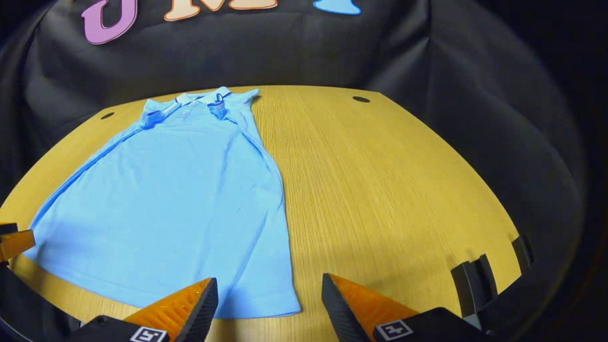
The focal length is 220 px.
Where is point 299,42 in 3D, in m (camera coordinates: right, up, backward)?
(0.008, 0.487, -0.582)

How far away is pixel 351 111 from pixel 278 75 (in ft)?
1.040

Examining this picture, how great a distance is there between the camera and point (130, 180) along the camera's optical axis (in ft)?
0.782

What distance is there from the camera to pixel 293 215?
0.759 ft

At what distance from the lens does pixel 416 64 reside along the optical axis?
0.689 metres

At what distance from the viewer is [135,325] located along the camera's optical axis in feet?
0.151

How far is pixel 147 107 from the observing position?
1.514 feet

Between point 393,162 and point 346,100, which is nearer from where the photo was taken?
point 393,162

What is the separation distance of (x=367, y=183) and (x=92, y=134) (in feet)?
2.311

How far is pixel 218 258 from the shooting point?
0.174 meters

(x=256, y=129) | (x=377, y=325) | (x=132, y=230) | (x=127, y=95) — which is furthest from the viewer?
(x=127, y=95)

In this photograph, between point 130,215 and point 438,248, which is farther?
point 438,248

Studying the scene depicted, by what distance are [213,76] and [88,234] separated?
65.8cm

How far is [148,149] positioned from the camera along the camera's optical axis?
1.007 ft

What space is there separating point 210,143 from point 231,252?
227 mm

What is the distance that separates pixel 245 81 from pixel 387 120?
0.482m

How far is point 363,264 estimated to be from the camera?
0.619 feet

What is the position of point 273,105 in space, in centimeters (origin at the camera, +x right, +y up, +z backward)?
(-6.9, 18.6, -50.4)

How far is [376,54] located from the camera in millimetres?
650

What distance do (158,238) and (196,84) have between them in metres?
0.659

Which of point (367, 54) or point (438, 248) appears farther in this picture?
point (367, 54)

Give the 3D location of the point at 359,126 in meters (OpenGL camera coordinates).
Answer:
(0.124, 0.112, -0.447)

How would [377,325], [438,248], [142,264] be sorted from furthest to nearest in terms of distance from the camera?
[438,248] > [142,264] > [377,325]
